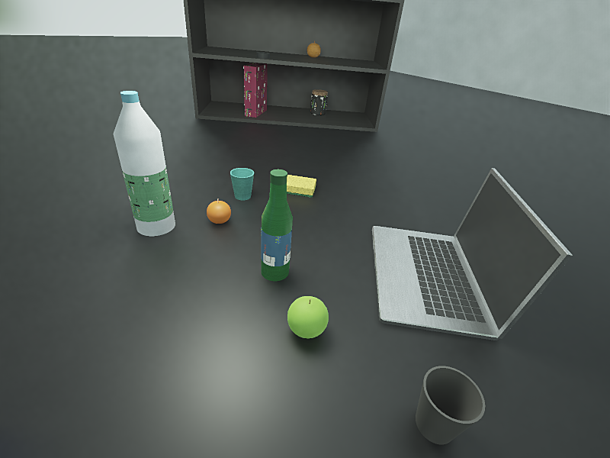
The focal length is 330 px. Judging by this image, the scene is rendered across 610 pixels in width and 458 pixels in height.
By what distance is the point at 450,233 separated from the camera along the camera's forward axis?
0.893 meters

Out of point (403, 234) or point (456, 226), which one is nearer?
point (403, 234)

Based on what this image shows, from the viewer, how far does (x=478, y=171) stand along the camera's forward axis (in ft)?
4.218

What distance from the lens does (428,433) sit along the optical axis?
17.34 inches

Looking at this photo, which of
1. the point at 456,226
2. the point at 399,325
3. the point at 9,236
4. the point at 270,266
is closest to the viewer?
the point at 399,325

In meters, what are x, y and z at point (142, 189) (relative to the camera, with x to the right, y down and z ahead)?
(-0.351, -0.085, 0.707)

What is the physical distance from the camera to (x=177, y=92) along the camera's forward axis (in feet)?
6.322

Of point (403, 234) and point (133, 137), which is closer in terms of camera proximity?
point (133, 137)

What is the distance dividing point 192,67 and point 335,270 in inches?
47.07

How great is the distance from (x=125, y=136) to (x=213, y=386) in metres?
0.494

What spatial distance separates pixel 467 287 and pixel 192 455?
587 millimetres

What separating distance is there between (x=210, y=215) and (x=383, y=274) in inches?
17.14

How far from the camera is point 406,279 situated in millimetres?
702

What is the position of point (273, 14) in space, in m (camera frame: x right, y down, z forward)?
(-0.151, -1.022, 1.568)

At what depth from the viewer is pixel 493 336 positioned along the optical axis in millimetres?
595

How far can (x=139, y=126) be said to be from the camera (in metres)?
0.648

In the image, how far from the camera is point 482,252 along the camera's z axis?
27.88 inches

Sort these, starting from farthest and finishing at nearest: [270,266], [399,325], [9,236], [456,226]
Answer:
[456,226] → [9,236] → [270,266] → [399,325]

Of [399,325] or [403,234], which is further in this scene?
[403,234]

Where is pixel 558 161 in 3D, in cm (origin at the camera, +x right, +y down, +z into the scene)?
(113.0, -30.1, 146.2)

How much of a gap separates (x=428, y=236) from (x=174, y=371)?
65.5 cm

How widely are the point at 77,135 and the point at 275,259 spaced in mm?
1096

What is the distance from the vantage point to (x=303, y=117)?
166.1 cm
